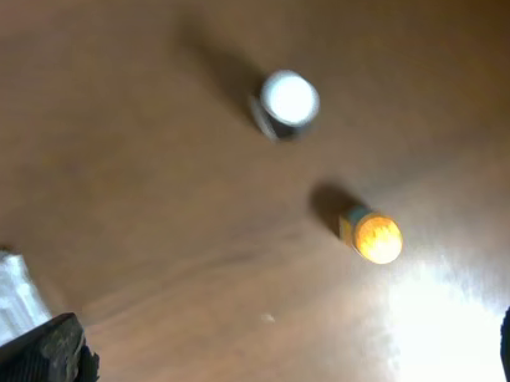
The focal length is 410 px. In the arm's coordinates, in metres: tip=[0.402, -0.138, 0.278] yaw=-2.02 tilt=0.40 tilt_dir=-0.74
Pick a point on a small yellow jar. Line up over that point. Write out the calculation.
Small yellow jar: pixel (371, 233)
Spot straight below the gripper: (242, 211)
Error right in the image ≈ 0.104 m
Error up in the image ≈ -0.013 m
Image right, in the arm's axes = (cos(yaw), sin(yaw)) = (cos(-2.02), sin(-2.02)) = (-0.434, -0.901)
Image up, in the arm's axes = (-sin(yaw), cos(yaw)) = (0.901, -0.434)
Move = error right × image right + error up × image up = 0.104 × (-0.434, -0.901) + (-0.013) × (0.901, -0.434) = (-0.057, -0.088) m
Target = tip + move = (0.402, -0.138) + (-0.057, -0.088) = (0.345, -0.226) m
Distance to move = √((-0.057)² + (-0.088)²) = 0.105 m
Already lined up (within 0.02 m)? 0.105 ≥ 0.02, so no
